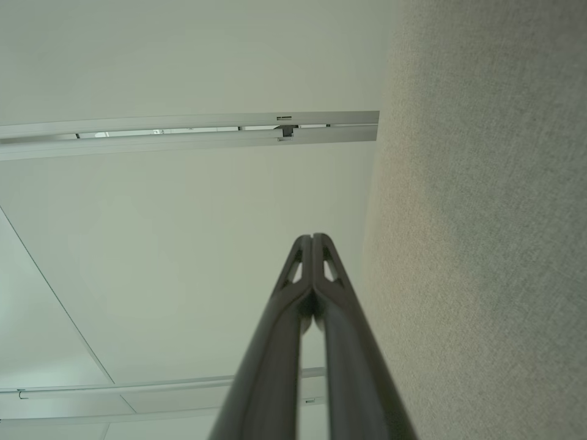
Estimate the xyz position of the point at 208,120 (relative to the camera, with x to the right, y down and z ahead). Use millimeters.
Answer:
(-180, -211, 640)

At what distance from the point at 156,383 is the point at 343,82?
3.693ft

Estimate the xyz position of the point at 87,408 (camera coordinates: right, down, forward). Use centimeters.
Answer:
(-76.6, 70.2, 110.0)

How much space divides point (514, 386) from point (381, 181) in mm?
234

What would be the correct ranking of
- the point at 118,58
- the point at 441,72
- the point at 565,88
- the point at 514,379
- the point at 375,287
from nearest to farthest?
the point at 565,88 → the point at 514,379 → the point at 441,72 → the point at 375,287 → the point at 118,58

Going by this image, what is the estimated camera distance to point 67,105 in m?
0.598

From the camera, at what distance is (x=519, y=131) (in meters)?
0.150

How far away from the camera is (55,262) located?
768 millimetres

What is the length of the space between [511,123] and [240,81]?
0.551 metres

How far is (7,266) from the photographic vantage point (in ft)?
2.464

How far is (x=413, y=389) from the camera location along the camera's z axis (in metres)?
0.302

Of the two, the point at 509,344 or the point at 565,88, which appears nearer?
the point at 565,88

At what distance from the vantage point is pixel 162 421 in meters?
1.171

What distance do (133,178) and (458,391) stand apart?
705 mm

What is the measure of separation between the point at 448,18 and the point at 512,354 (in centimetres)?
22.5

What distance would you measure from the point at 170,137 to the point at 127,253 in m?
0.341

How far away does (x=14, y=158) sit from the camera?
631mm

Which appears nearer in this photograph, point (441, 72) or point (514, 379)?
point (514, 379)

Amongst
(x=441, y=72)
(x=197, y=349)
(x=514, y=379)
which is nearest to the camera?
(x=514, y=379)

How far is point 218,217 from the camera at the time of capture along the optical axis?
75.5 cm

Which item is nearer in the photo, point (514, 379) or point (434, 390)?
point (514, 379)

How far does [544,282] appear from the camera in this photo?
142 millimetres

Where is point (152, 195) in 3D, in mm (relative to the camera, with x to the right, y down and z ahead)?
(-329, -57, 705)
